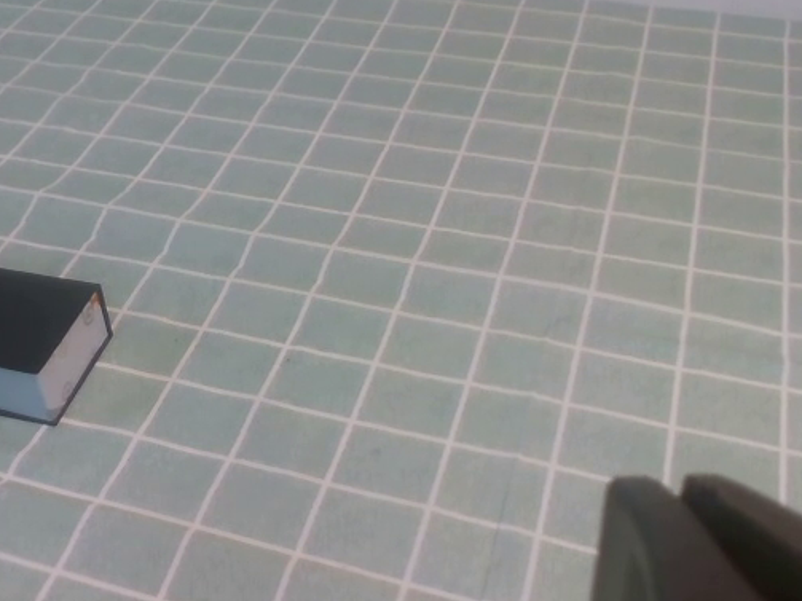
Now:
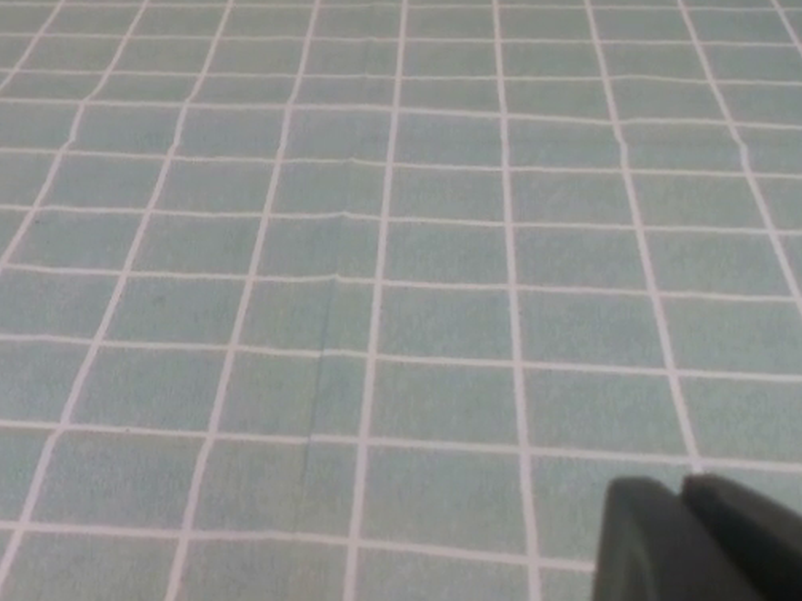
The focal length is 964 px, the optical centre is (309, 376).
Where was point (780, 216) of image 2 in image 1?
out of view
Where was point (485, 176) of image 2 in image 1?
[660, 373]
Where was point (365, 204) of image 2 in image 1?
[552, 386]
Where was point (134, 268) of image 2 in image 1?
[359, 418]
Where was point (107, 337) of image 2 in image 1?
[334, 479]
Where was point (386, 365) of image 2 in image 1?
[548, 547]
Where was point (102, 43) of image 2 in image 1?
[350, 182]
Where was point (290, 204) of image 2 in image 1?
[489, 376]
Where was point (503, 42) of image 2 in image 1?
[699, 228]
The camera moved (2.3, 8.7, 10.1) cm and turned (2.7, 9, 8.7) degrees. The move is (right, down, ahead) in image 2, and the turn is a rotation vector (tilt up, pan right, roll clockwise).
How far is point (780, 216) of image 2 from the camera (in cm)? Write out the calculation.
In image 1: out of view, so can't triangulate
Depth by eye ≈ 38.4 cm
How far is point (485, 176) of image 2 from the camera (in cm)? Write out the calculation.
In image 1: (660, 373)
Lens distortion: small
With the camera's turn undone = (660, 373) rotated by (-2.7, -9, -8.7) degrees = (496, 378)
Disparity in y = 378 - 176 = 202 px
Pixels from centre = 378 - 376 = 2 px
Depth = (focal length · move down - pixels from centre · move ahead) / disparity = (964 · 8.7 - 2 · 10.1) / 202 = (8386.8 - 20.2) / 202 = 8366.6 / 202 = 41.4 cm
